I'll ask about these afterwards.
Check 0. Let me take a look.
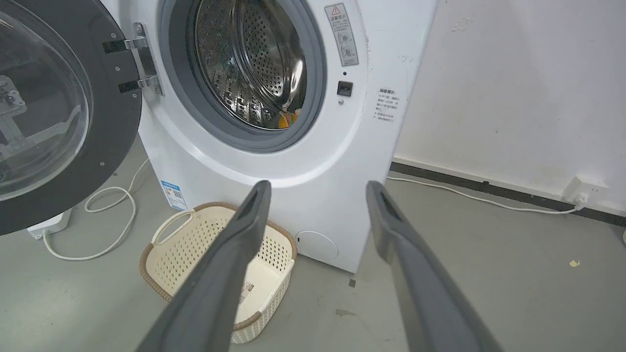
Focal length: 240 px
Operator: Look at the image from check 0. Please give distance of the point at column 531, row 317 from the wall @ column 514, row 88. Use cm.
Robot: 64.5 cm
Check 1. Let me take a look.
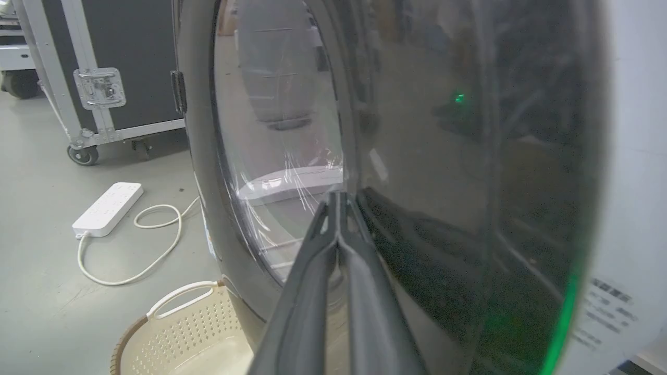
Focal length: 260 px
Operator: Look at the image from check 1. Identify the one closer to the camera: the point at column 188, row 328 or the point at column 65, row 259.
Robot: The point at column 188, row 328
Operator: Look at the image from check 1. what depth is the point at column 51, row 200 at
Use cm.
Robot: 80.6 cm
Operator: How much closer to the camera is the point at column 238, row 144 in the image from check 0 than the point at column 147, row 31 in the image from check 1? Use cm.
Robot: 30.9 cm
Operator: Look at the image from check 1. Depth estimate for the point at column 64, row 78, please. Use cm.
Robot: 73.0 cm
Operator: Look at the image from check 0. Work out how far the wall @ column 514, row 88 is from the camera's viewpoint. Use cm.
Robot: 71.3 cm
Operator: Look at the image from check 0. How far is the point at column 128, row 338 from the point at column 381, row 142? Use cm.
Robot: 66.4 cm
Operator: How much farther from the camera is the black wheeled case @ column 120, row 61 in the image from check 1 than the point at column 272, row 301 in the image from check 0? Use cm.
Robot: 36.8 cm
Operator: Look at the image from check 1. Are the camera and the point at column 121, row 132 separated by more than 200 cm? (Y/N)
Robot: N
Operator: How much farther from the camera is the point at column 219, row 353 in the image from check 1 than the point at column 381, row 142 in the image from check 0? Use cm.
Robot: 12.7 cm
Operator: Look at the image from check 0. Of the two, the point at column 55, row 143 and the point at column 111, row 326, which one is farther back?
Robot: The point at column 111, row 326
